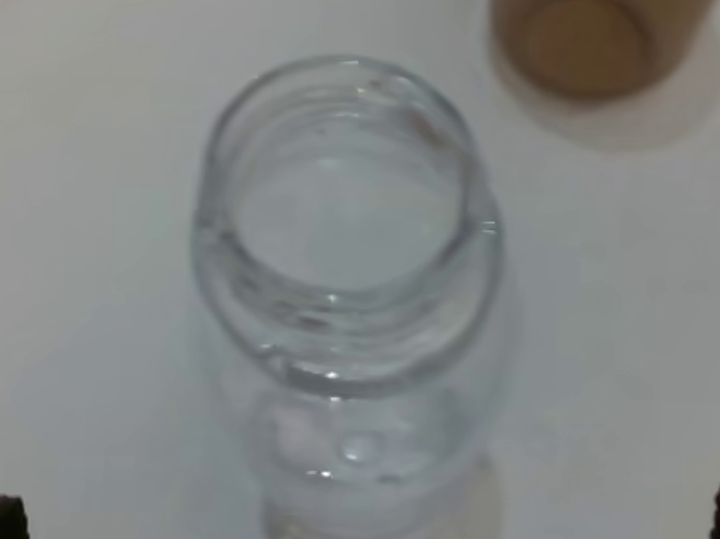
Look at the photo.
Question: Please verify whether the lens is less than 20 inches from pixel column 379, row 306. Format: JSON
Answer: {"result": true}

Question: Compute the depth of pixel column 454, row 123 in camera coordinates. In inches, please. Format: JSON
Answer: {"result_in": 10.7}

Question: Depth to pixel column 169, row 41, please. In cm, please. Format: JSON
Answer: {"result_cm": 28.5}

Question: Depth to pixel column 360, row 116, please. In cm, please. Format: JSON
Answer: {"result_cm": 27.7}

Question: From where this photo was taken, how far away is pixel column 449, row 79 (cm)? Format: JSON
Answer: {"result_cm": 27.6}

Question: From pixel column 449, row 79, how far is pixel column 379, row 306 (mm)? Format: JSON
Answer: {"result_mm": 67}

